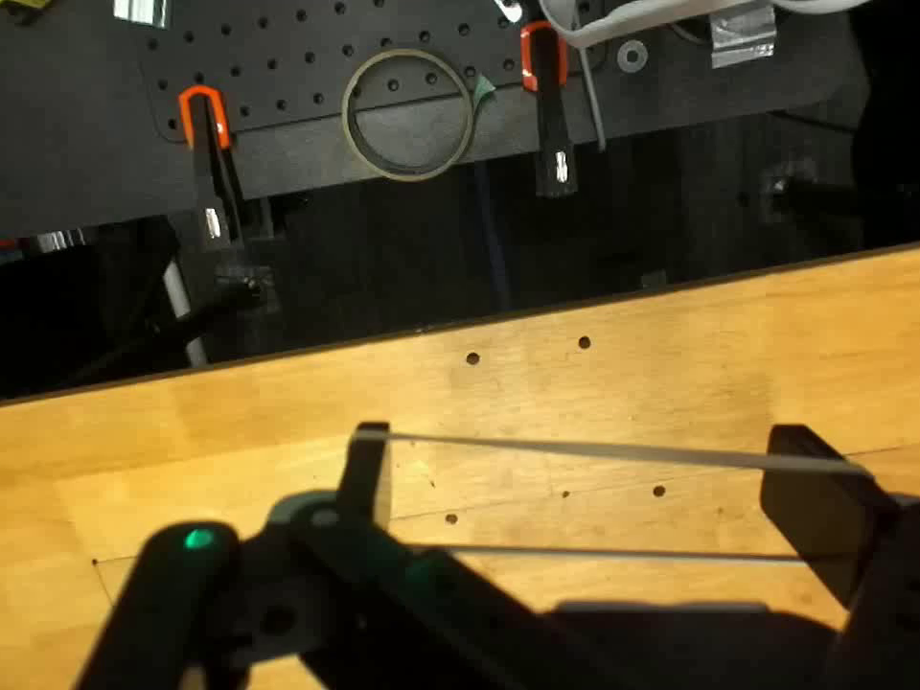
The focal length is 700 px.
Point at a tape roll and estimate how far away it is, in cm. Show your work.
Location: (407, 173)
Edges: (359, 66), (455, 162)
Apparent span = √((455 − 359)² + (162 − 66)²) = 136 px
Actual span ≈ 9.7 cm
Depth = focal length × actual span / apparent span = 700 × 9.7 / 136 = 49.9 cm
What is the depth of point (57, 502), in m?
0.619
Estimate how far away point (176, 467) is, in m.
0.599
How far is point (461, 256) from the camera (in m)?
1.613
